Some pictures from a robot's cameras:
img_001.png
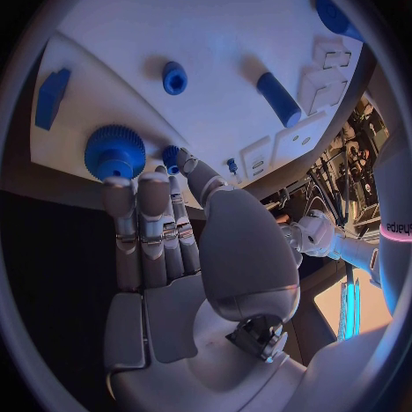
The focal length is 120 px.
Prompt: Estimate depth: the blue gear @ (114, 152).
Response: About 7.8 cm

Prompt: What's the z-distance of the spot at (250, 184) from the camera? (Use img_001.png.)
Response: About 33.4 cm

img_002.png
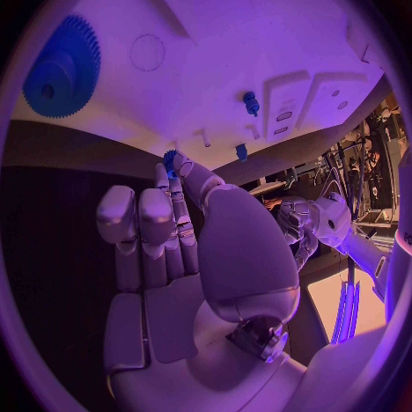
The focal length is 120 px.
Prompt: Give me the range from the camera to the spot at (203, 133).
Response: About 14.4 cm

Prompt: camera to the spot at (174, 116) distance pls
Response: About 10.9 cm

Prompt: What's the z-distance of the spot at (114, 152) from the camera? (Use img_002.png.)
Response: About 13.0 cm

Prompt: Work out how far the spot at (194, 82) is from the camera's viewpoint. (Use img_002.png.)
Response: About 7.9 cm

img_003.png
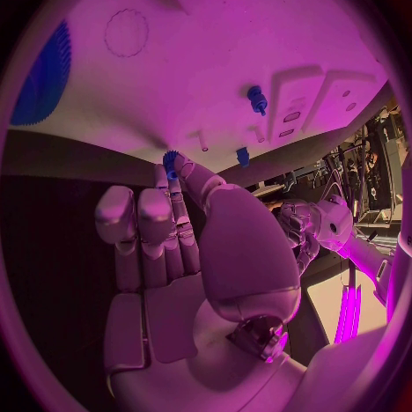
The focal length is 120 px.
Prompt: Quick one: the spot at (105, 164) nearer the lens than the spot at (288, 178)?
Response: Yes

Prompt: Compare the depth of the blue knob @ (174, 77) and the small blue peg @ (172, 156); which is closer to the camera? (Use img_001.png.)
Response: The blue knob

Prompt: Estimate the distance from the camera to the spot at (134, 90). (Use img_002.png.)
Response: About 6.7 cm

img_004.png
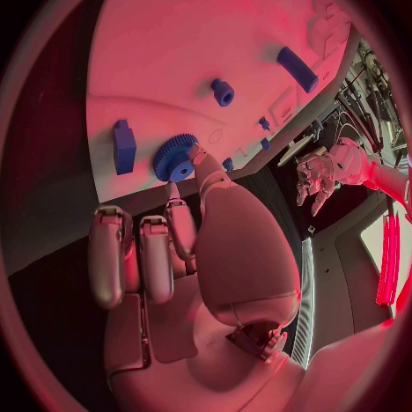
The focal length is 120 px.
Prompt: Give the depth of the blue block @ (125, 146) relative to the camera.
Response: About 5.8 cm

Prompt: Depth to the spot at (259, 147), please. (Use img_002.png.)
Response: About 22.7 cm

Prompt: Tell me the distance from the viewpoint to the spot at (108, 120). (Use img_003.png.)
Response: About 6.7 cm

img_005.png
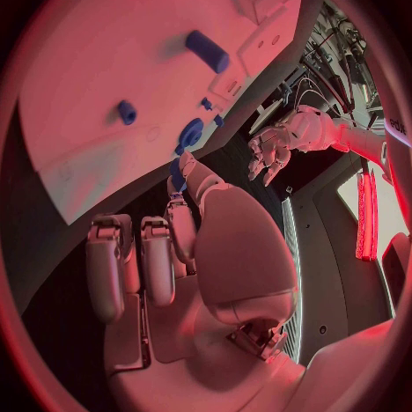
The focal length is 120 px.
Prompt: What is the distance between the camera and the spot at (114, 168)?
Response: About 13.1 cm

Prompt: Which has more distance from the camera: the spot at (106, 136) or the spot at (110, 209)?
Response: The spot at (110, 209)

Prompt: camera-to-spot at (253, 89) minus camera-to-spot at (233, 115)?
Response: About -9.3 cm

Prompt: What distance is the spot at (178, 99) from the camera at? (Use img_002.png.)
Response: About 9.0 cm

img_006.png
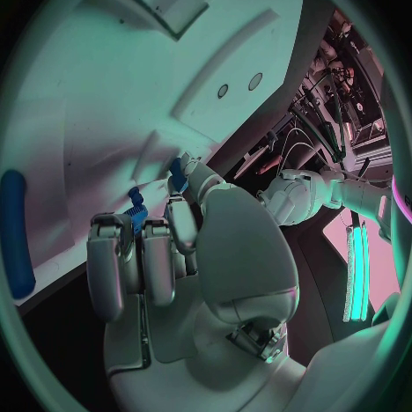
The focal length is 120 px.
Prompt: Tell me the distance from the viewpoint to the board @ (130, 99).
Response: About 5.0 cm

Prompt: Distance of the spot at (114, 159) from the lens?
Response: About 7.2 cm

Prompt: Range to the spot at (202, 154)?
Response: About 17.3 cm

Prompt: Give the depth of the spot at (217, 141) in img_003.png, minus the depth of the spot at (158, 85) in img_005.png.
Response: 6.2 cm

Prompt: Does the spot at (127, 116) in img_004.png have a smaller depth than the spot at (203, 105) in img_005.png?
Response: Yes

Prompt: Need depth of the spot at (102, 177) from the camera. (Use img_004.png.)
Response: About 9.1 cm

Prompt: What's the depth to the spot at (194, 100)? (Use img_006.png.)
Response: About 7.7 cm

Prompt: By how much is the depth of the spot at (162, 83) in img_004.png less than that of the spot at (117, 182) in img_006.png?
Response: 3.5 cm

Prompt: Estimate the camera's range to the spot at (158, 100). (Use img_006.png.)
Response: About 6.4 cm

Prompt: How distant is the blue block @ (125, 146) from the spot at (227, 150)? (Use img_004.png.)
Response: About 18.5 cm

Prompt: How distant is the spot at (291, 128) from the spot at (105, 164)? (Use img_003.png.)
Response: About 26.1 cm

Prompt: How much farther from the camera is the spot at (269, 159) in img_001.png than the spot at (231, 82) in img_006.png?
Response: 13.4 cm

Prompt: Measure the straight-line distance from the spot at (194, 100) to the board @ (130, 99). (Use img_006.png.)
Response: About 4.7 cm

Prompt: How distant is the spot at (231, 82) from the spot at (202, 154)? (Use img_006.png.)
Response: About 9.9 cm

